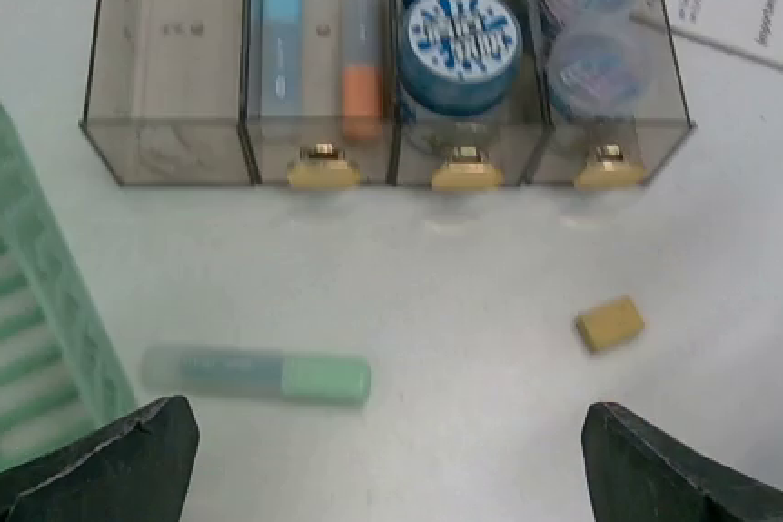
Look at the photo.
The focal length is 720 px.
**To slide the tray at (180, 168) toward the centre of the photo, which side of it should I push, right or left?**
Left

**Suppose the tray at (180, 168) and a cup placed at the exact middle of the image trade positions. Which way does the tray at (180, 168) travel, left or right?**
Right

